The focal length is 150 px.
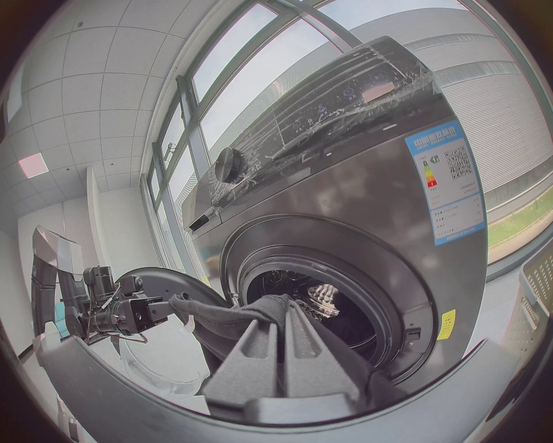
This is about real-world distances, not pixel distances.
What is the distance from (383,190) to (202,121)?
183.9cm

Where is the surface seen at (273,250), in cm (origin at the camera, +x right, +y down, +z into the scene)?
(-0.5, 4.7, 24.3)

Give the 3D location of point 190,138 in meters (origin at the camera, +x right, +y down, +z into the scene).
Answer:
(-0.873, -0.841, 1.260)

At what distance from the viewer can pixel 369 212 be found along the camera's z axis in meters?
0.141

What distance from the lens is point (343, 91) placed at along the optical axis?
0.118 metres

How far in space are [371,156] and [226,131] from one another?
1.402 metres

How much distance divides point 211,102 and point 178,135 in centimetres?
78.5

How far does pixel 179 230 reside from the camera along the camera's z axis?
2.183 m

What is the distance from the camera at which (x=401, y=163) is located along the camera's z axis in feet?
0.364

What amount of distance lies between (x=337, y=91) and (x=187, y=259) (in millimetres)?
2596

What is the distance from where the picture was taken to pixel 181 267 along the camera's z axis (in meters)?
2.428

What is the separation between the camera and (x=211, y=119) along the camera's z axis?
1250 millimetres

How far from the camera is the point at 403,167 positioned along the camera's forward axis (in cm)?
11.1

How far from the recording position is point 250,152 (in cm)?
20.7

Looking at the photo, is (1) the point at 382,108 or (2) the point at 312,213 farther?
(2) the point at 312,213

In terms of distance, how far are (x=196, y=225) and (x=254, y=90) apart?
3.824 ft

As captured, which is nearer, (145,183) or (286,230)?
(286,230)

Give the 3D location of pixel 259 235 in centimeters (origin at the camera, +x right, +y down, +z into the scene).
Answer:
(-2.9, 2.4, 24.9)

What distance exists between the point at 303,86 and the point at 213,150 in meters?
1.449

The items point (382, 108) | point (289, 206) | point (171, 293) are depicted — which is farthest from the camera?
point (171, 293)

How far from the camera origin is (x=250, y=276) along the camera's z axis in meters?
0.287

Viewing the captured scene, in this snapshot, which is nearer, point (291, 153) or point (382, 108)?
point (382, 108)

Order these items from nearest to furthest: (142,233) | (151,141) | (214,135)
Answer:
(214,135) < (151,141) < (142,233)
